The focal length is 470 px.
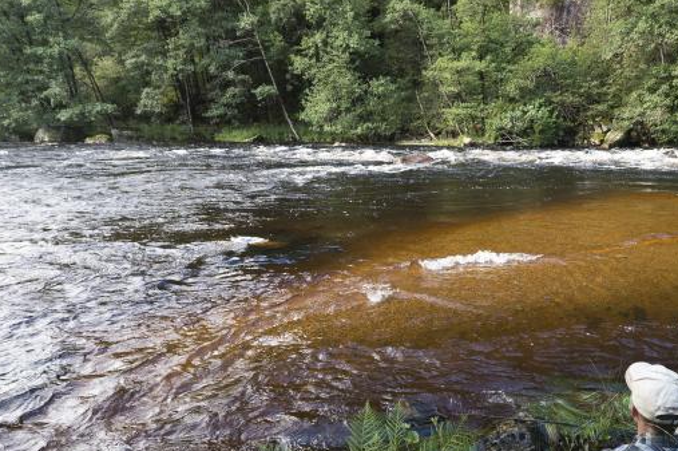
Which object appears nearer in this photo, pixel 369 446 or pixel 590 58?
pixel 369 446

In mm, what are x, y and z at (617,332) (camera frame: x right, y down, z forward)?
(3410, 1289, 5044)

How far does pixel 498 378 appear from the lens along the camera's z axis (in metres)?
4.56

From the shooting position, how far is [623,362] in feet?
14.6

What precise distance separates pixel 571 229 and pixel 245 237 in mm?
7114

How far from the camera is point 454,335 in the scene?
558cm

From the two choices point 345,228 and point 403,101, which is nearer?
point 345,228

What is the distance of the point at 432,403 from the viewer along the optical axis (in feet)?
14.2

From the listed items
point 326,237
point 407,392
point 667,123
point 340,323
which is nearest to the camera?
point 407,392

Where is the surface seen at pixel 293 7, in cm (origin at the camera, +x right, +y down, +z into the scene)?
(-223, -1433, 3624)

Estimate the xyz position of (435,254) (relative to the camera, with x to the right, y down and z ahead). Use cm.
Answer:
(189, 58, 881)

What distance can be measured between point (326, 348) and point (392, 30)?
33332 mm

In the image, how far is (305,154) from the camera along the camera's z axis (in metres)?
26.5

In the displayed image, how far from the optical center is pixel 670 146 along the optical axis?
22.4 meters

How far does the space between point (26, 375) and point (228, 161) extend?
19.7 m

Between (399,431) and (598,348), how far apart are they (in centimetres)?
382

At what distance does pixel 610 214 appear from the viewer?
10.5 meters

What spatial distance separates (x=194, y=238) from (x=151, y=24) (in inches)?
1313

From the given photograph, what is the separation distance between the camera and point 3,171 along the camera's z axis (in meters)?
22.0

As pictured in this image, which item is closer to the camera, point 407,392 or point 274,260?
point 407,392

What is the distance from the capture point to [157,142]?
36.1 metres

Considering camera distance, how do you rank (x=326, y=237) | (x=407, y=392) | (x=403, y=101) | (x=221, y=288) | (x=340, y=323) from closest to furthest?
(x=407, y=392)
(x=340, y=323)
(x=221, y=288)
(x=326, y=237)
(x=403, y=101)

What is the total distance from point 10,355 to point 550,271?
718cm
